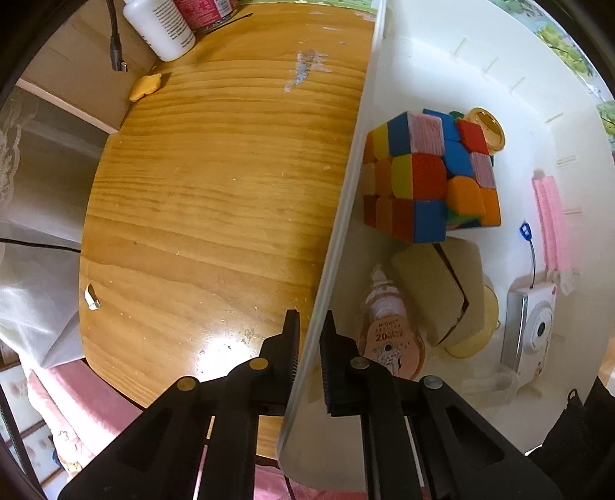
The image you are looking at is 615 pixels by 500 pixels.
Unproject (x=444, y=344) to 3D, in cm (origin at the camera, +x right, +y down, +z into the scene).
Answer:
(9.8, 6.3, 14.2)

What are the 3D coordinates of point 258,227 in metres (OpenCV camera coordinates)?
(-0.044, -0.026, 0.203)

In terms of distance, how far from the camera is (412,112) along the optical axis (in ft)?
0.331

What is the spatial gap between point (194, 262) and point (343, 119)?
0.197 metres

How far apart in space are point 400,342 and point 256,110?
0.252 metres

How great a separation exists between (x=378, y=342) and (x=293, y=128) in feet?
0.669

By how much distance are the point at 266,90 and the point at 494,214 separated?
235 millimetres

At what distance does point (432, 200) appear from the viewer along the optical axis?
4.52 inches

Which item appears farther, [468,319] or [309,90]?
[309,90]

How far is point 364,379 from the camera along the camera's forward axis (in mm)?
71

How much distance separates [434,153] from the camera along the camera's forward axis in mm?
108

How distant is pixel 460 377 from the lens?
0.624ft

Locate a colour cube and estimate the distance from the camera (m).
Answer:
(431,173), 0.111 m

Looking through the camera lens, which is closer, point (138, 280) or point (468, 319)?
point (468, 319)

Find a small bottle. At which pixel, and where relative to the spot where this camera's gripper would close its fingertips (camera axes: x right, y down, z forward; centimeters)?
[388, 312], offset (6.4, 0.8, 4.5)

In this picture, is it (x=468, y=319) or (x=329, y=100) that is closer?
(x=468, y=319)

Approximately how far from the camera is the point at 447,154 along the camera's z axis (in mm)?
111

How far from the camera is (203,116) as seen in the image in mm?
202

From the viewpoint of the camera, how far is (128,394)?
0.709 feet
